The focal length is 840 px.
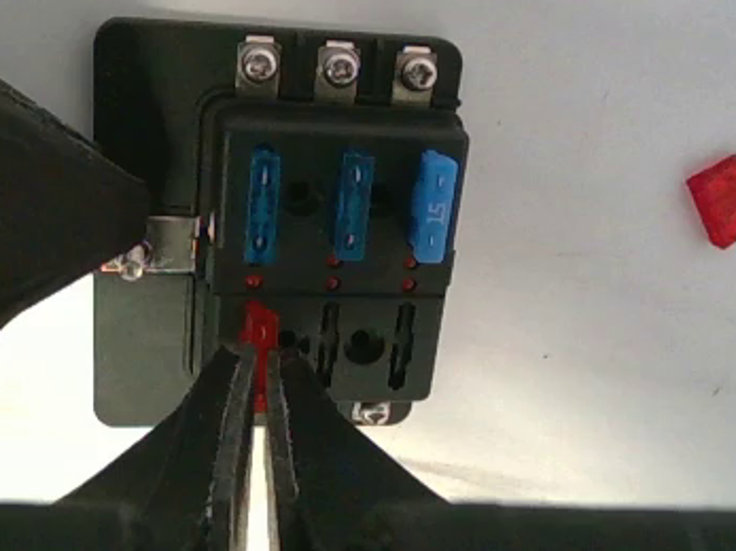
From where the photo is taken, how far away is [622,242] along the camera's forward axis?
194 millimetres

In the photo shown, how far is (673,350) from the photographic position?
0.683ft

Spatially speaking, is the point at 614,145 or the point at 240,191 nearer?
the point at 240,191

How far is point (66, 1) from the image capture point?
0.147 m

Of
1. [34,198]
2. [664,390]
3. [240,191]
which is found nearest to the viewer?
[34,198]

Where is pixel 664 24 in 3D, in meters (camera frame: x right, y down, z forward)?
(0.060, -0.051, 0.177)

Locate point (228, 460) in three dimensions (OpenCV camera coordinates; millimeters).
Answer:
(-15, 20, 90)

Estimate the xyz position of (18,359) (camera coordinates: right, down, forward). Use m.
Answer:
(-0.074, 0.018, 0.169)

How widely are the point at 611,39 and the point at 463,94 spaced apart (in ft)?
0.107

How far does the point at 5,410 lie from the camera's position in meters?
0.173

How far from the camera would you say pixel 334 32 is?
0.157 metres

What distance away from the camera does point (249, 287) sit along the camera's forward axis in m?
0.153

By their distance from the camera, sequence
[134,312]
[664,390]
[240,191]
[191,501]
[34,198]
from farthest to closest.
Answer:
[664,390] → [134,312] → [240,191] → [34,198] → [191,501]

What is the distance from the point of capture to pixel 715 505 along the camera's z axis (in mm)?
232

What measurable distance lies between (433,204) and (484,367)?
0.060 m

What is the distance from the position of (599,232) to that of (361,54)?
7.0cm

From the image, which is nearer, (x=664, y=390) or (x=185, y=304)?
(x=185, y=304)

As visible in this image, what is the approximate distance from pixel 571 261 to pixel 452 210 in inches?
1.91

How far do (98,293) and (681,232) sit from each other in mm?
130

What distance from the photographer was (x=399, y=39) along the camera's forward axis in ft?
0.526

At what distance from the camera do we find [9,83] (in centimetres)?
14.9

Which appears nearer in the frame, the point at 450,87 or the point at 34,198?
the point at 34,198
